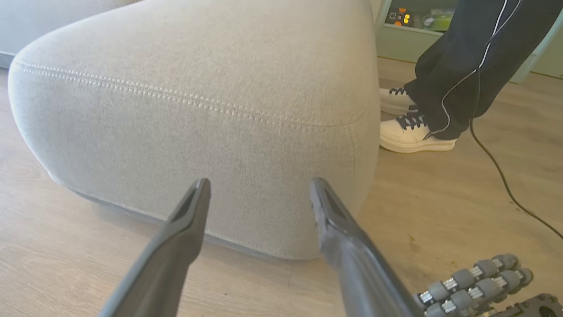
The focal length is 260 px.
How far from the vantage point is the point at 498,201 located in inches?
28.68

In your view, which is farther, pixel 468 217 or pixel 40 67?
pixel 468 217

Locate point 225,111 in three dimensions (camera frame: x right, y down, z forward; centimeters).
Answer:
(-6.4, -5.4, 28.8)

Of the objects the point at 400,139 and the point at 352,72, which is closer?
the point at 352,72

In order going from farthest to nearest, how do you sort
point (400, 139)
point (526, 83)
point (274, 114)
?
point (526, 83) > point (400, 139) > point (274, 114)

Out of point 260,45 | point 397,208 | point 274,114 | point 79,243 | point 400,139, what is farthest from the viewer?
point 400,139

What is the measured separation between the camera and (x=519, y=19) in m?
0.527

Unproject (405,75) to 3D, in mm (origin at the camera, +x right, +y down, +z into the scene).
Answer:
(635, -428, 1342)

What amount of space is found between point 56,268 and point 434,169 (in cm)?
96.8

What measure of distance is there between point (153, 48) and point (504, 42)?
71.4cm

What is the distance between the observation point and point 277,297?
46.5 centimetres

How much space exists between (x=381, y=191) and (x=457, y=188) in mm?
235

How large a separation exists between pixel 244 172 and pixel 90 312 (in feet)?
1.231

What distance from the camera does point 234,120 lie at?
287mm

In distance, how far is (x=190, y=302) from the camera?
1.437 ft

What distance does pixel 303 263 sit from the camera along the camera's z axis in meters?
0.521

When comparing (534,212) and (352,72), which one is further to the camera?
(534,212)

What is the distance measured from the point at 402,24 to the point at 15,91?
1.619 meters

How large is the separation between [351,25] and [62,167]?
22.64 inches

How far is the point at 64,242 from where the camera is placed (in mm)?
480

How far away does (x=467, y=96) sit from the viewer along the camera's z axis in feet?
2.275

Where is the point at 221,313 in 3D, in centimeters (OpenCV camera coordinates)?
(-10.3, 26.4, 43.3)

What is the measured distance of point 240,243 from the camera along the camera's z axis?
1.326 ft
